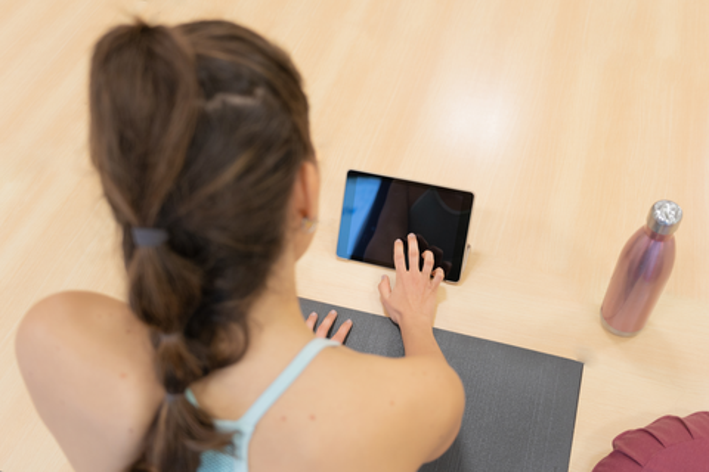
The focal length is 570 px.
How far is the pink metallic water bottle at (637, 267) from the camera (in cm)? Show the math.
Endpoints: (671, 201), (617, 335)
True span ≈ 19.1 cm
Span in pixels = sqrt((671 - 617)^2 + (335 - 201)^2) = 144 px
Depth = focal length * true span / span in pixels = 570 * 19.1 / 144 = 75.6 cm
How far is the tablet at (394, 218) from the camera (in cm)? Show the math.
Endpoints: (340, 220), (469, 245)
True span ≈ 20.5 cm
Span in pixels = sqrt((469 - 340)^2 + (245 - 220)^2) = 131 px
Depth = focal length * true span / span in pixels = 570 * 20.5 / 131 = 89.2 cm
